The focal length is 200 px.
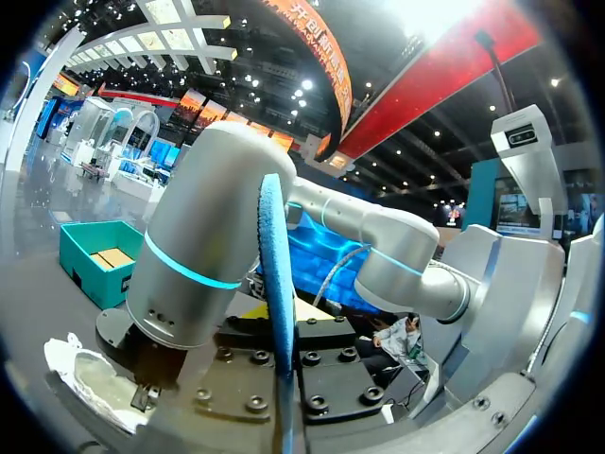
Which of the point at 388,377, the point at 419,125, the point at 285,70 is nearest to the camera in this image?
the point at 388,377

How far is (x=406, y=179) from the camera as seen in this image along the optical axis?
708.8 centimetres

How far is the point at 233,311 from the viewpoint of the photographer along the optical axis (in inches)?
30.12

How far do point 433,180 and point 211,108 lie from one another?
338.85 inches

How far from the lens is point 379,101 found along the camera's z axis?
11.851 feet

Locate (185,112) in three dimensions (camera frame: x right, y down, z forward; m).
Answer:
(-3.777, -3.927, 5.304)

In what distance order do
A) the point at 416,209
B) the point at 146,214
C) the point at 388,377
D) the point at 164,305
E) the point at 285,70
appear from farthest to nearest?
1. the point at 416,209
2. the point at 285,70
3. the point at 146,214
4. the point at 388,377
5. the point at 164,305

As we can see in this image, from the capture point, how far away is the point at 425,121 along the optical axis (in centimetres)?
414.5

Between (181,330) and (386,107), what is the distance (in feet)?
16.33

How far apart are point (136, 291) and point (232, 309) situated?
73.5cm

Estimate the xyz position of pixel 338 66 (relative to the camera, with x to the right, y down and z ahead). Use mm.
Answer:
(928, -3424, 3212)

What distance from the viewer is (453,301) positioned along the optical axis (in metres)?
0.32

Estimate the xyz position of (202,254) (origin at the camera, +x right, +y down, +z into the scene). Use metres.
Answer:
(-0.064, 0.020, 0.127)

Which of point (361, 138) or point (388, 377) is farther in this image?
point (361, 138)

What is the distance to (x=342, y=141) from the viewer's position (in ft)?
19.08

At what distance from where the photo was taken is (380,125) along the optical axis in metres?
4.30

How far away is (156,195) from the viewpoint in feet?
13.51

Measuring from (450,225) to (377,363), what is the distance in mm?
7062

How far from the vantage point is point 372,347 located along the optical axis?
1.45 meters

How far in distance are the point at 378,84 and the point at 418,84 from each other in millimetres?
1375

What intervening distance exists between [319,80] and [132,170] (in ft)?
16.80

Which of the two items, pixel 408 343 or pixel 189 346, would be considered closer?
pixel 189 346
